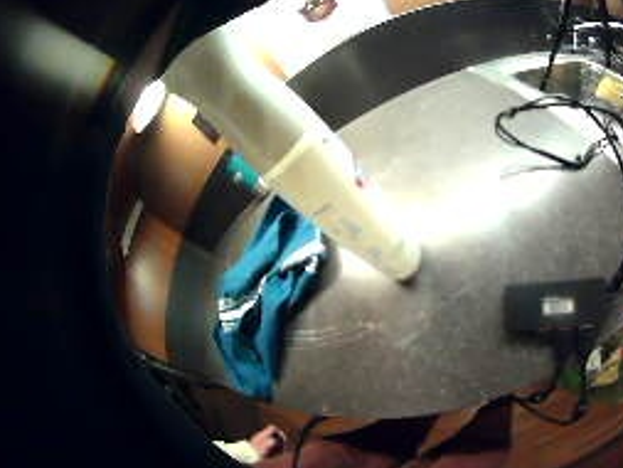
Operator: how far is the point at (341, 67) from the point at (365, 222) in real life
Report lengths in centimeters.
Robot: Just about 46.6 cm.
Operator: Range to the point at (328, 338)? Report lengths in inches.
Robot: Depth: 9.7 in.
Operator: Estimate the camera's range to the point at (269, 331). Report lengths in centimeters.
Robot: Looks like 29.6 cm.
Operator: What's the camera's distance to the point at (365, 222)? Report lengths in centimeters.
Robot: It's 14.3 cm away.
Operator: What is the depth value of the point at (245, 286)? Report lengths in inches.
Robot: I'd estimate 16.4 in.
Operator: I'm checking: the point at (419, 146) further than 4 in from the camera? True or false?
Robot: True.
